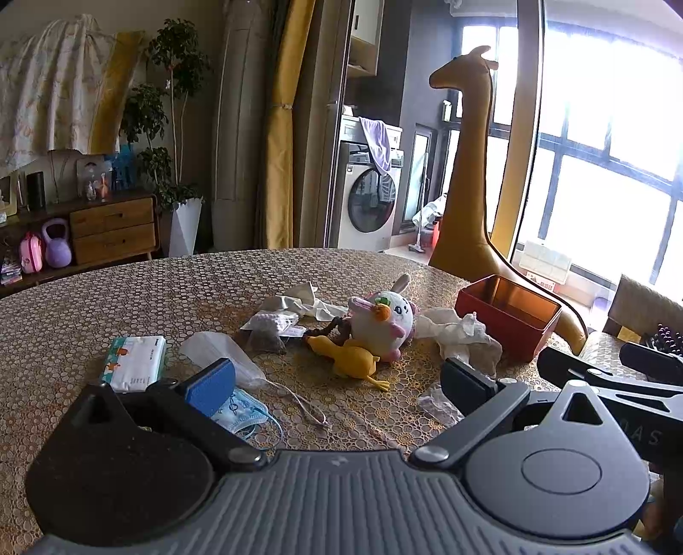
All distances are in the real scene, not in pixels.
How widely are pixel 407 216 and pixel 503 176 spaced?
5.275 ft

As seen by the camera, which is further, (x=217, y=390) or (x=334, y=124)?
(x=334, y=124)

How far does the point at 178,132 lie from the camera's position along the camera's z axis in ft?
5.012

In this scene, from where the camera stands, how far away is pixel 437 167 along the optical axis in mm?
2719

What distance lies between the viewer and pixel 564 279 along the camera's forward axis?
1.890 metres

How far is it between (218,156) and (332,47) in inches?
35.77

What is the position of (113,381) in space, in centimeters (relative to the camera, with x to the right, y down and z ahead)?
(-26.6, 11.6, 29.6)

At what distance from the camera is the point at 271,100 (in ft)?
4.944

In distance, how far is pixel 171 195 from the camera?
1529mm

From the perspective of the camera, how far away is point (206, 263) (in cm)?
69.3

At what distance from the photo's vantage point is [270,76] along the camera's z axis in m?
1.465

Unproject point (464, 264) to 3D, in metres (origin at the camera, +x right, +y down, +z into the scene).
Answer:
(0.413, -0.062, 0.993)

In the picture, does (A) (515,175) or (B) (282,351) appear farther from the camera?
(A) (515,175)

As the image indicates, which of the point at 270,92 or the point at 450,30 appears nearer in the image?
the point at 270,92

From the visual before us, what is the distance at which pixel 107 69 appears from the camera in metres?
1.111

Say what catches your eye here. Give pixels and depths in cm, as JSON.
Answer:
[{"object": "tissue pack", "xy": [135, 357], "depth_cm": 34.3}, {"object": "empty red box", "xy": [508, 315], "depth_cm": 46.9}, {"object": "crumpled white cloth", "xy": [461, 337], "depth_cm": 44.3}, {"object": "yellow rubber chicken", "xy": [350, 359], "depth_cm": 39.7}, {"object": "white plush bunny", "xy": [384, 325], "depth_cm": 41.2}, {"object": "face mask", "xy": [243, 412], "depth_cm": 31.0}]

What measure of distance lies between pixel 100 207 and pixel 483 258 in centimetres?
173.2

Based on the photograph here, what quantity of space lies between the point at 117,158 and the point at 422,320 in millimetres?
1848
